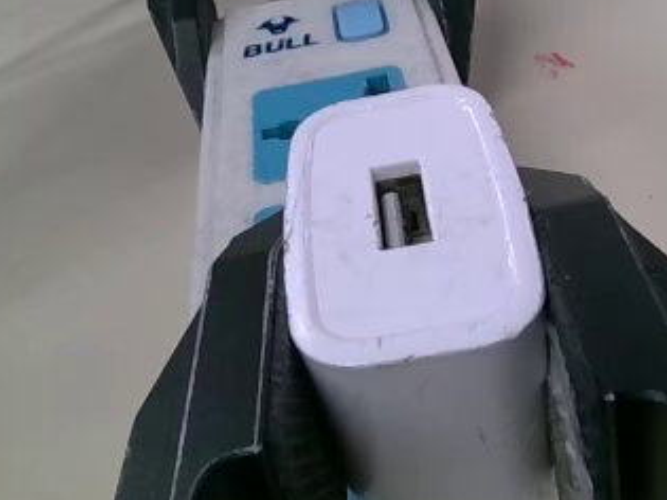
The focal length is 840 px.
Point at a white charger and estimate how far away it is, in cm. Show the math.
Pixel: (416, 282)
Edge pixels: (307, 360), (544, 329)
Size in the image = sqrt((544 - 307)**2 + (360 - 329)**2) = 239 px
Physical size ~ 2.0 cm
Depth = focal length * physical size / size in the image = 840 * 2.0 / 239 = 7.0 cm
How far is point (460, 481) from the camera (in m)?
0.078
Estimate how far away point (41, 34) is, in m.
0.314
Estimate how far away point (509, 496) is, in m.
0.080
